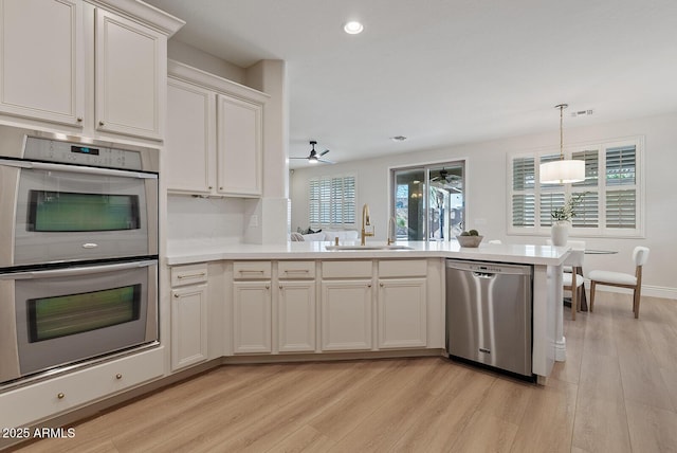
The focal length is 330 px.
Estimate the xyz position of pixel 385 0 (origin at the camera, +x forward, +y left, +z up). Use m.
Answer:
(2.36, -0.33, 1.60)

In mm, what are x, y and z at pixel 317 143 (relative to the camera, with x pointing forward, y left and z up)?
(6535, 404, 1626)

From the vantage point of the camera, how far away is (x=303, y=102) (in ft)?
14.2

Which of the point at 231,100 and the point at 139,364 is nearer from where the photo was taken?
the point at 139,364

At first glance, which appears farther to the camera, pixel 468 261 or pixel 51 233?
pixel 468 261

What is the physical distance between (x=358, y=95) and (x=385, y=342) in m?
2.92

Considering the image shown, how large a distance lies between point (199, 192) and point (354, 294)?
1.54 meters

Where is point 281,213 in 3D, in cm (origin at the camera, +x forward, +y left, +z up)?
(328, 56, 13)

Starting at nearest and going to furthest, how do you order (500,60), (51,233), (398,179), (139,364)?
(51,233)
(139,364)
(500,60)
(398,179)

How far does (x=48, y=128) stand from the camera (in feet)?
5.73

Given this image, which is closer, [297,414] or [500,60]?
[297,414]

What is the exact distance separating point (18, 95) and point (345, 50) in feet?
7.72

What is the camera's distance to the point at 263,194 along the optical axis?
3.25 meters

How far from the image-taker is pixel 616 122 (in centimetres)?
509

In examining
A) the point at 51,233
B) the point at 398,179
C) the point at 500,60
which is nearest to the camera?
the point at 51,233

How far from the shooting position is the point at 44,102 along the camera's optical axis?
1729 mm

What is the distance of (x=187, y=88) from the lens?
2.68m

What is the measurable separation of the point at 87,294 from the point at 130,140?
0.95m

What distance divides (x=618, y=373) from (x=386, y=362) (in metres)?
1.72

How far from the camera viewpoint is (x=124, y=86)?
203 centimetres

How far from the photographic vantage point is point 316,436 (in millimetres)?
1761

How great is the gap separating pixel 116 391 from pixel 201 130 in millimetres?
1948

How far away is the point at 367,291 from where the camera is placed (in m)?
2.68
